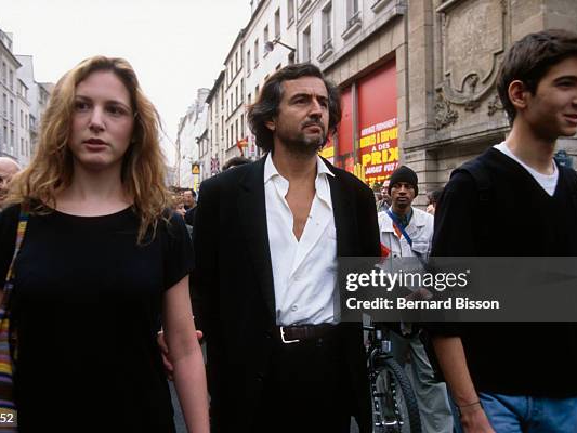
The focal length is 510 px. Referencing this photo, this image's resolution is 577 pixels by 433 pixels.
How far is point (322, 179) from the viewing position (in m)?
2.77

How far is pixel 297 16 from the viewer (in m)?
24.4

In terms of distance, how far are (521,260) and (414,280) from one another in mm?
1922

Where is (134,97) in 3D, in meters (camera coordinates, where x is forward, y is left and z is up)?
(1.91, 0.58, 0.45)

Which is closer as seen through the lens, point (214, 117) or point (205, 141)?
point (214, 117)

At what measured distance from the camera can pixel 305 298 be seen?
247 cm

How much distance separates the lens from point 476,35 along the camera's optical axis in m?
11.0

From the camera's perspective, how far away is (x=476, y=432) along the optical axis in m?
1.85

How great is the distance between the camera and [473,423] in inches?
73.2

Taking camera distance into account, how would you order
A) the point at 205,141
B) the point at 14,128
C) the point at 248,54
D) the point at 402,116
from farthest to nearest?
the point at 205,141 → the point at 14,128 → the point at 248,54 → the point at 402,116

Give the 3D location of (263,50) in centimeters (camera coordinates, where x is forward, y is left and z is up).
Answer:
(3116, 153, 1014)

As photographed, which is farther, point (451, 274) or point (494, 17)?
point (494, 17)

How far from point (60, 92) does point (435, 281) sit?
166 centimetres

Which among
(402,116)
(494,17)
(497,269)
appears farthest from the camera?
(402,116)

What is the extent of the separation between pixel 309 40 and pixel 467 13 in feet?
41.9

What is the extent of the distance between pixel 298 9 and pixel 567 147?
1756 cm

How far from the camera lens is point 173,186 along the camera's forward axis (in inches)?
103

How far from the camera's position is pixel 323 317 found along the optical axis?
2.49 metres

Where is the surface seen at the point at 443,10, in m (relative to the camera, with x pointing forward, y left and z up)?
(12.13, -3.64, 4.85)

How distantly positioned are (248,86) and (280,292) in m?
34.5

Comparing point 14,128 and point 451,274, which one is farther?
point 14,128

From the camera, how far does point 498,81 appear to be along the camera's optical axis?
2.21m

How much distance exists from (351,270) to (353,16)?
54.8 ft
